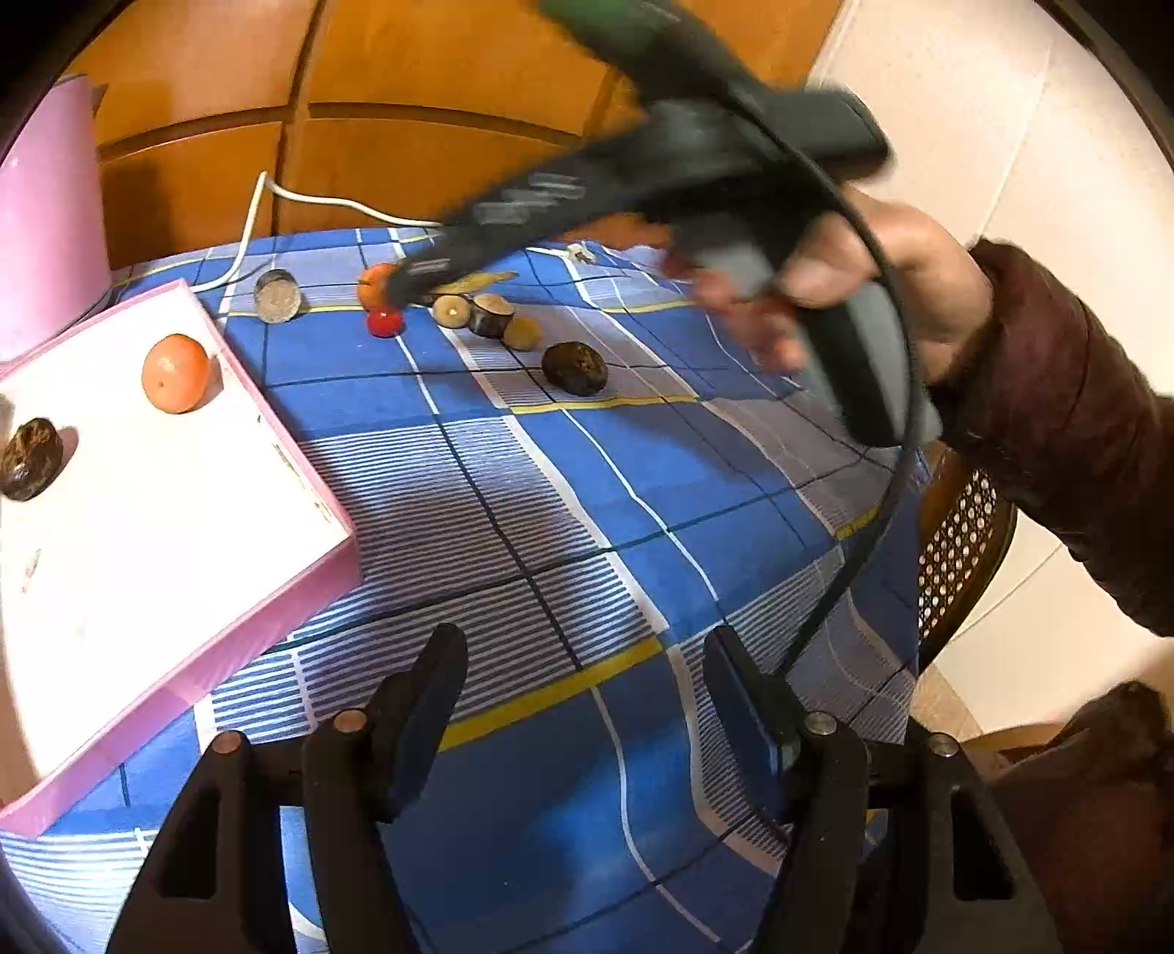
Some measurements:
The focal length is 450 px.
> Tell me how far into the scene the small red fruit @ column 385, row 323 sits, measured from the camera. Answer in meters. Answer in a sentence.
In this image, the depth of the small red fruit @ column 385, row 323 is roughly 0.265 m.
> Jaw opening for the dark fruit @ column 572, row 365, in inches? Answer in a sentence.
The dark fruit @ column 572, row 365 is roughly 1.8 in across.
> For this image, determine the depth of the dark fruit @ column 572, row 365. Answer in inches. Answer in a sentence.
The distance from the camera to the dark fruit @ column 572, row 365 is 11.1 in.
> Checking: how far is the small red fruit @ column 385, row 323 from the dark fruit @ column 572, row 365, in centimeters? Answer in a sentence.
The distance separating the small red fruit @ column 385, row 323 and the dark fruit @ column 572, row 365 is roughly 13.2 cm.
